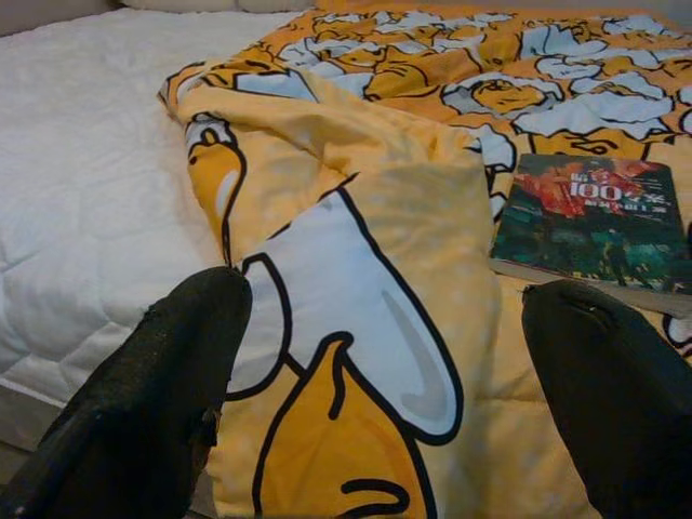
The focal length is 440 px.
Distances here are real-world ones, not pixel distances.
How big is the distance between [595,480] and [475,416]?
22.1 cm

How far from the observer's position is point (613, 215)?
15.40 inches

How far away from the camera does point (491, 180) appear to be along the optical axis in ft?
1.519

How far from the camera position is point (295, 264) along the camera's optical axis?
301mm

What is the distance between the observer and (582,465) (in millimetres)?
78

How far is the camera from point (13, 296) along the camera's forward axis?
42.1cm

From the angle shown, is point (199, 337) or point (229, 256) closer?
point (199, 337)

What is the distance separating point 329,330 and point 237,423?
0.282ft

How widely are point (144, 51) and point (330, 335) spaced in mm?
975

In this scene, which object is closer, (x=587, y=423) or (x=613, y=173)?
(x=587, y=423)

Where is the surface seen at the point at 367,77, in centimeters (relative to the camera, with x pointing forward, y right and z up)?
(68.3, 2.5, 28.3)

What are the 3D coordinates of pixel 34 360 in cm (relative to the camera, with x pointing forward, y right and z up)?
(41.9, -30.3, -9.6)

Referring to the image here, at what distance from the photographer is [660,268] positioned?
33.1cm

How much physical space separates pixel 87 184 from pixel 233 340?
0.520m

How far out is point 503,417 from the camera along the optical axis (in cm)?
28.5

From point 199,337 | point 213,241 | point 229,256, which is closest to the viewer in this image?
point 199,337

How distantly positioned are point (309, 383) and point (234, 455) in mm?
72

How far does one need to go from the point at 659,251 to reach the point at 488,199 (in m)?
0.143

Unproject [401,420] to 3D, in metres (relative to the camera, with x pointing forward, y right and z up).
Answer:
(0.254, 0.029, -0.092)

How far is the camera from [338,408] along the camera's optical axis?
0.259 metres

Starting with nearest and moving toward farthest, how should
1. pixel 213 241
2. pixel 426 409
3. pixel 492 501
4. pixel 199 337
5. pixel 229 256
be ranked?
pixel 199 337
pixel 426 409
pixel 492 501
pixel 229 256
pixel 213 241

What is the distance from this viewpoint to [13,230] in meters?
0.463

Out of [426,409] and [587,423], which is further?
[426,409]
